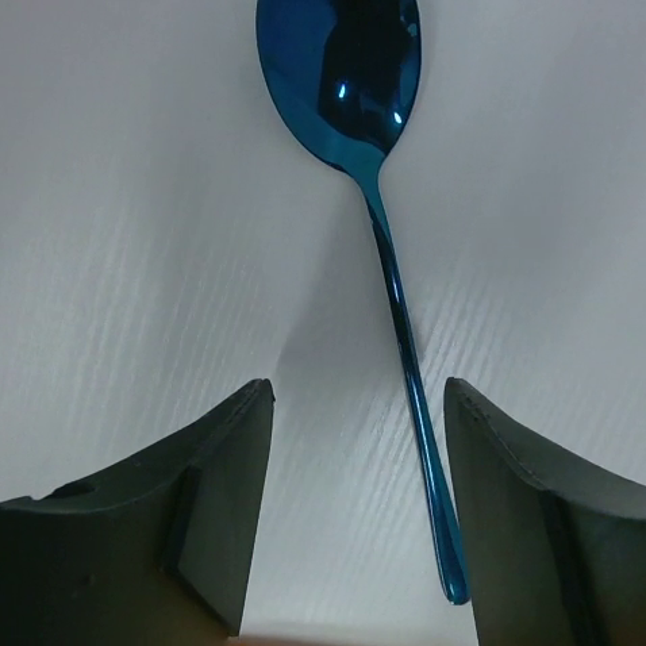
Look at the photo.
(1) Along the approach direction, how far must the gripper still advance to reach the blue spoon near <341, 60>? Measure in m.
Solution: 0.054 metres
